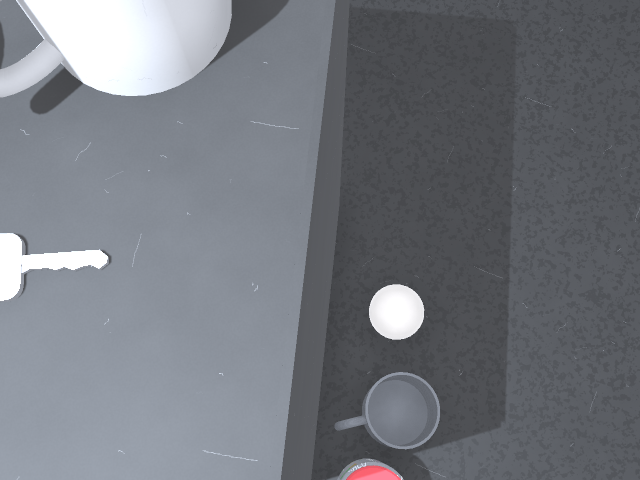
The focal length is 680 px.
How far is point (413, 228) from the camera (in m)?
0.91
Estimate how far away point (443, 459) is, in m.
0.83
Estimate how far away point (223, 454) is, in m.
0.24
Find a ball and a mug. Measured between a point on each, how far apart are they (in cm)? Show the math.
Ball: at (396, 312), depth ≈ 81.1 cm
Mug: at (398, 411), depth ≈ 84.1 cm
Difference in the image plane ≈ 12.6 cm
Depth difference = 84.1 - 81.1 = 3.0 cm
Total distance = √(difference in the image plane² + depth difference²) = √(12.6² + 3.0²) = 13.0 cm
